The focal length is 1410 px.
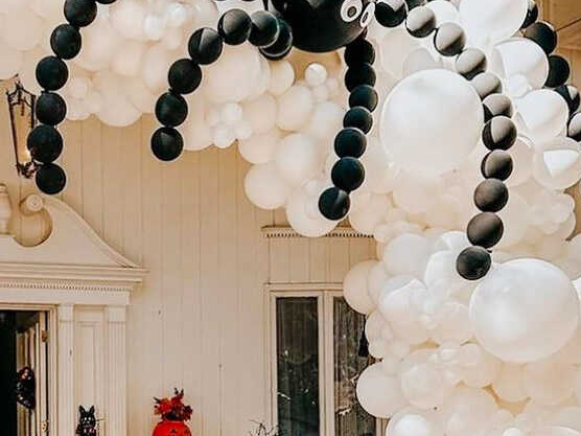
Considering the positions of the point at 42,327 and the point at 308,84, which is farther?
the point at 42,327

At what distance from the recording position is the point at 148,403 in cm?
1130

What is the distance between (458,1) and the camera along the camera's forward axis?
7.59m

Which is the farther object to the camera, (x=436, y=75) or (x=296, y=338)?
(x=296, y=338)

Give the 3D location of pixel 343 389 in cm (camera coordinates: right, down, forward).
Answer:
(44, 144, 1193)

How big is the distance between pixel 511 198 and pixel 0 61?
2.65 m

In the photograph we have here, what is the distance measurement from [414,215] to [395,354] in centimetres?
74

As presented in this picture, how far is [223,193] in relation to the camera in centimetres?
1182

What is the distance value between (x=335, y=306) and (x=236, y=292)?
877 mm

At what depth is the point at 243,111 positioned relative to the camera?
22.9 ft

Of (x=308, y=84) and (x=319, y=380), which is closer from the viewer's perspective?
(x=308, y=84)

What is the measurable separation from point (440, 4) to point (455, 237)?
1.24m

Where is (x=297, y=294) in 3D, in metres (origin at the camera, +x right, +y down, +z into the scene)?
(0.06, 0.64, 11.92)

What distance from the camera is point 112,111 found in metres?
6.81

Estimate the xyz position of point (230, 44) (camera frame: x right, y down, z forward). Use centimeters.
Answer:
(-28, -82, 665)

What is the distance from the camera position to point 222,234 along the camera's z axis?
11.8 meters

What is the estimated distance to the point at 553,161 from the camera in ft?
23.9

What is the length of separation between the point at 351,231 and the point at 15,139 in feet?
11.2

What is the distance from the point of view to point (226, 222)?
38.7 ft

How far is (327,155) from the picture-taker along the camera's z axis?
23.6ft

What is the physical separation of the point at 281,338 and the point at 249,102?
5.13 metres
